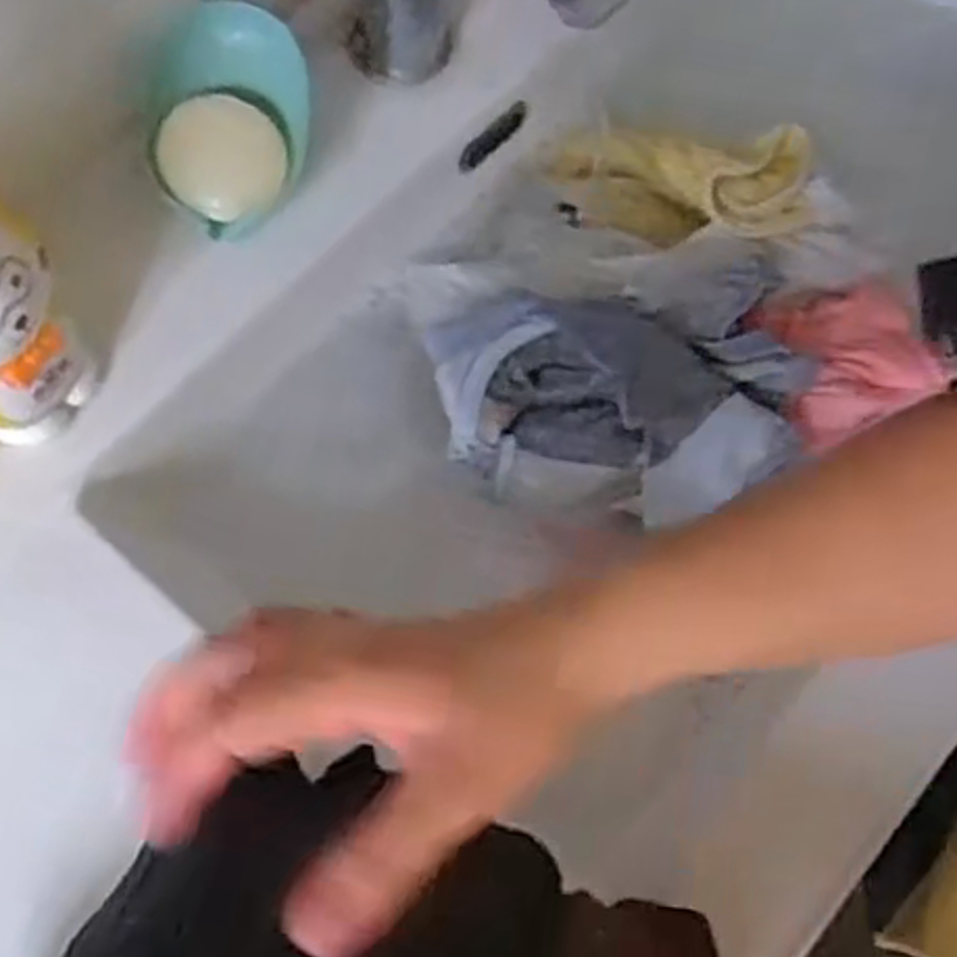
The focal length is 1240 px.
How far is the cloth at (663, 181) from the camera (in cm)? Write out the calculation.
Edges: (543, 176), (815, 176)
Physical span ≈ 15.9 cm
Apparent span = 815 - 543 = 272 px
Depth = focal length · physical span / apparent span = 1240 · 15.9 / 272 = 72.5 cm
